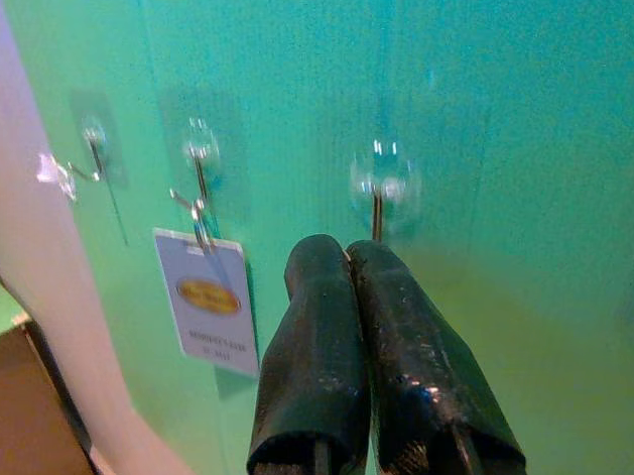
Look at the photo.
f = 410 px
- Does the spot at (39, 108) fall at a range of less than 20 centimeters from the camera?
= nope
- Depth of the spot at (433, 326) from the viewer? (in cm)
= 6.6
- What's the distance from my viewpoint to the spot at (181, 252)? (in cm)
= 19.9
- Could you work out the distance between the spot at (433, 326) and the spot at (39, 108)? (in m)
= 0.315
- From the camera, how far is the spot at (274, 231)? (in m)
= 0.170
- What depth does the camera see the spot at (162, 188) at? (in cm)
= 21.1
